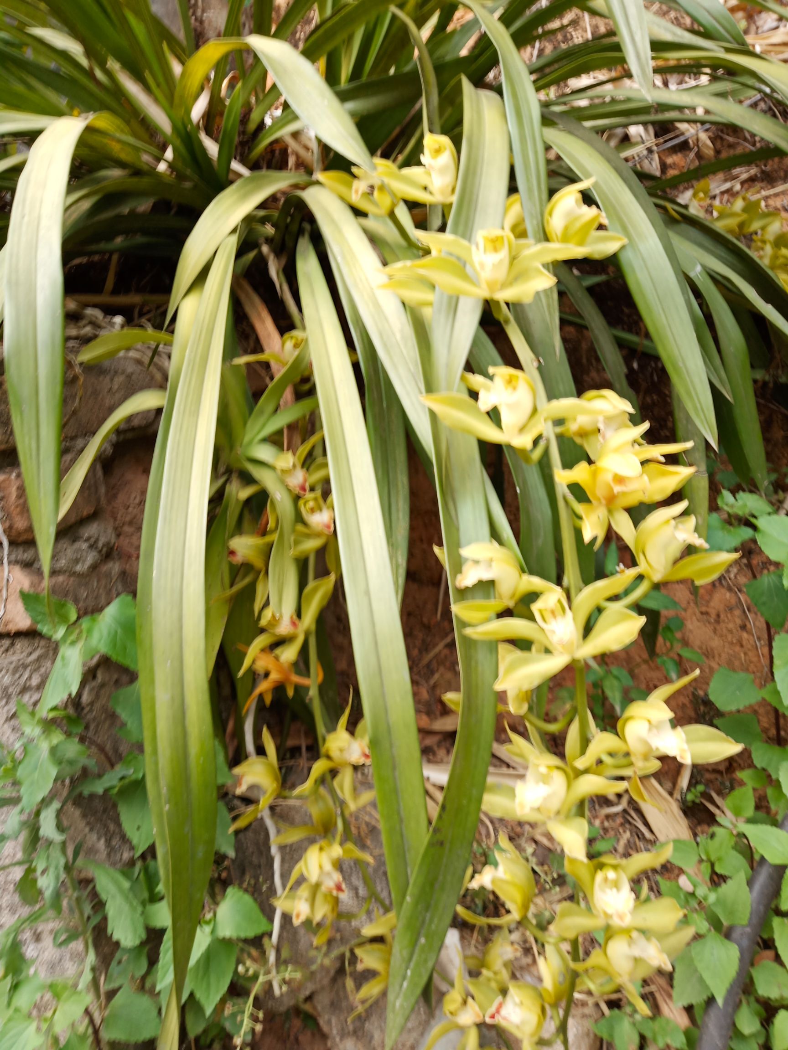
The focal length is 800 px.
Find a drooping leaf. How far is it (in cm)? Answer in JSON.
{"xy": [459, 532], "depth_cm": 37.0}
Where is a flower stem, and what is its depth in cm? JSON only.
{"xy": [552, 445], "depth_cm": 36.2}
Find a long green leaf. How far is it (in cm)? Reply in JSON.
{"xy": [370, 585], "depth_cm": 38.0}
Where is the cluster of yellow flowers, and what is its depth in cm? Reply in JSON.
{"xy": [323, 824], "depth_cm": 49.7}
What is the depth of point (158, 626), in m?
0.389
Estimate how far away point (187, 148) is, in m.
0.578
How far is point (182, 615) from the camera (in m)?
0.392
